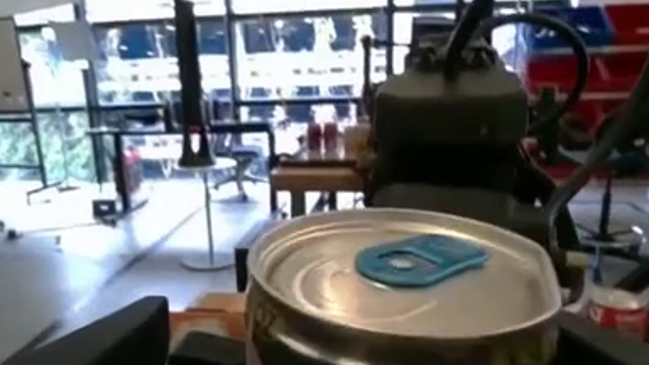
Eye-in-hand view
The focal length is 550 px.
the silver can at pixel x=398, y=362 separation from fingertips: 3.6 cm
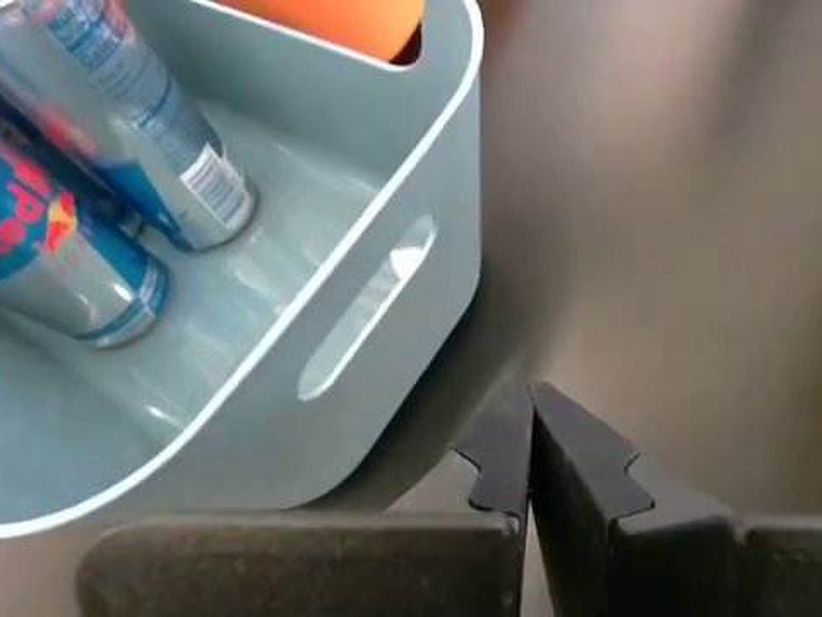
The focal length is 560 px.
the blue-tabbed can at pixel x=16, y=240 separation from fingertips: 21.3 cm
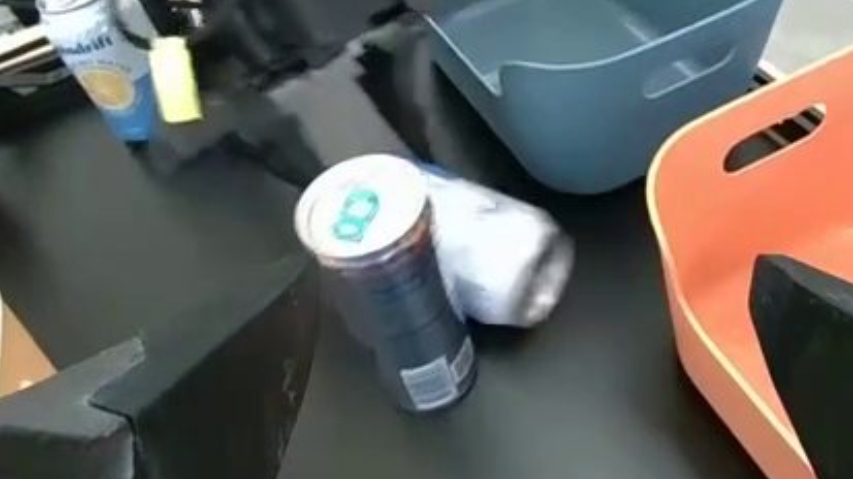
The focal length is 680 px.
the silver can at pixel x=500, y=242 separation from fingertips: 22.2 cm
